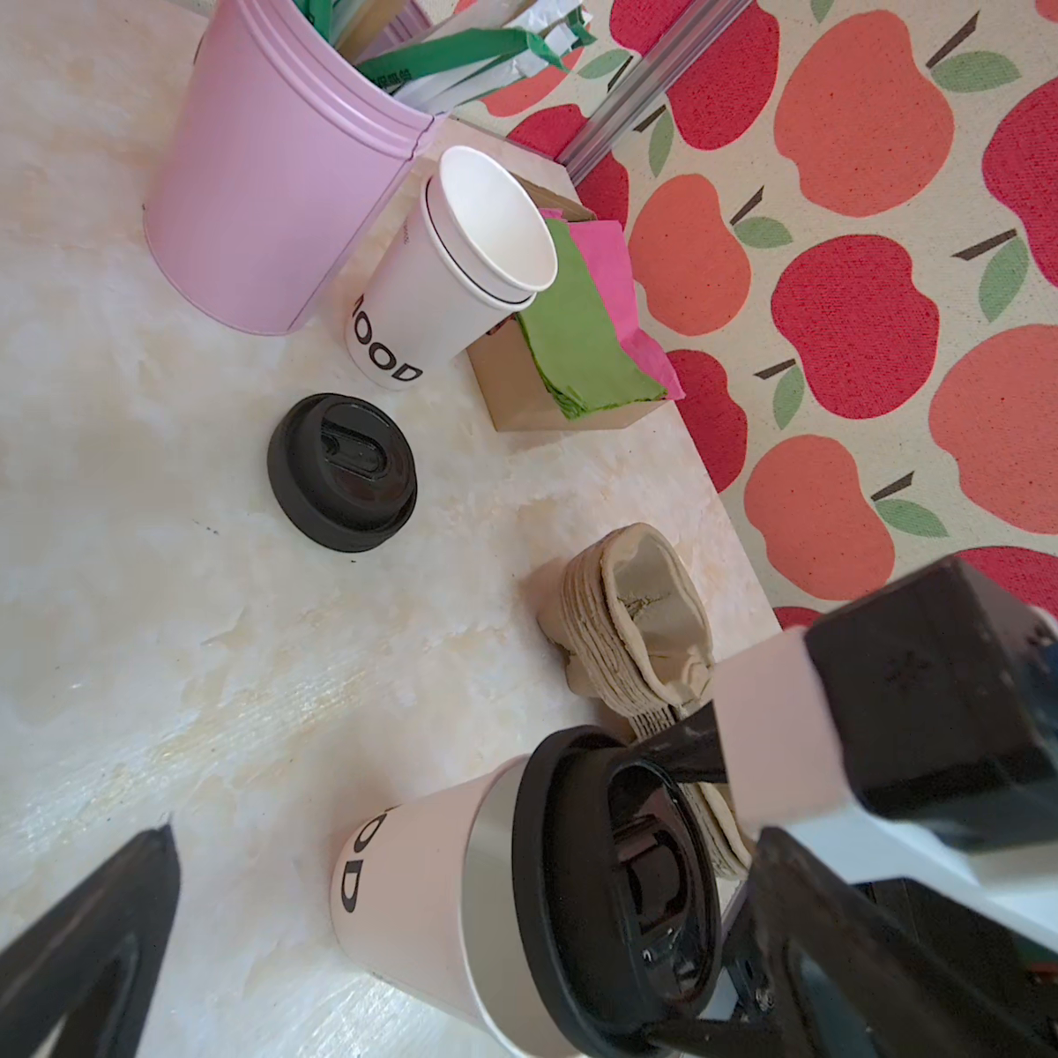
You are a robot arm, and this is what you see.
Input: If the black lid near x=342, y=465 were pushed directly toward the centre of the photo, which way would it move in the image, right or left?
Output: right
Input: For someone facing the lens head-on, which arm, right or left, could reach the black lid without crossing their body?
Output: right
